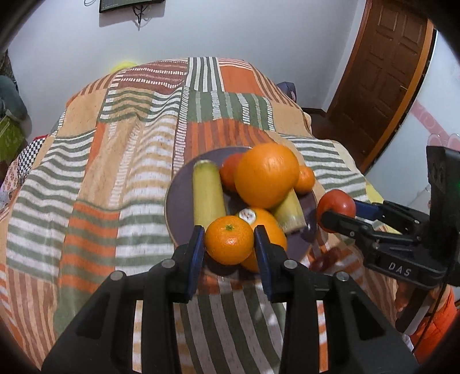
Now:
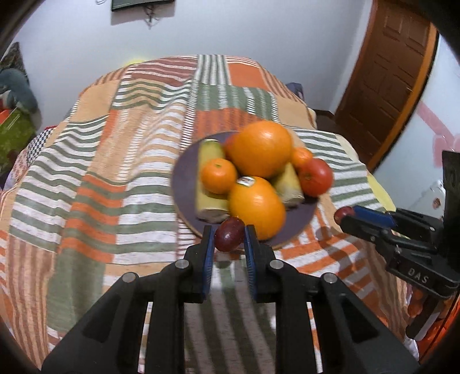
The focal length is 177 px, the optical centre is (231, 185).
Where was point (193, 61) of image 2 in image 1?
[183, 64]
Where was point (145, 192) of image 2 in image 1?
[139, 223]
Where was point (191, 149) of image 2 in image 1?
[184, 169]
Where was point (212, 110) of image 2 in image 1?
[204, 121]
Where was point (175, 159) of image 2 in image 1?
[168, 182]
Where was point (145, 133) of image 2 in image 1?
[135, 149]
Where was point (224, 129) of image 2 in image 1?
[218, 144]
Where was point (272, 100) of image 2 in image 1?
[267, 106]
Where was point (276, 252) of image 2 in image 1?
hidden
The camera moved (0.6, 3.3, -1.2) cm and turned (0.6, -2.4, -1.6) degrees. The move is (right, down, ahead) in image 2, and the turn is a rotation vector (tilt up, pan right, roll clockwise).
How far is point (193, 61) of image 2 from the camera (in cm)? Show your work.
In image 1: (183, 64)
Lens distortion: too large to triangulate
Depth by eye ≈ 45.4 cm
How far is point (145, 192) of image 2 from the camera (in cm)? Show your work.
In image 1: (139, 223)
Lens distortion: too large to triangulate
Depth by eye ≈ 19.7 cm
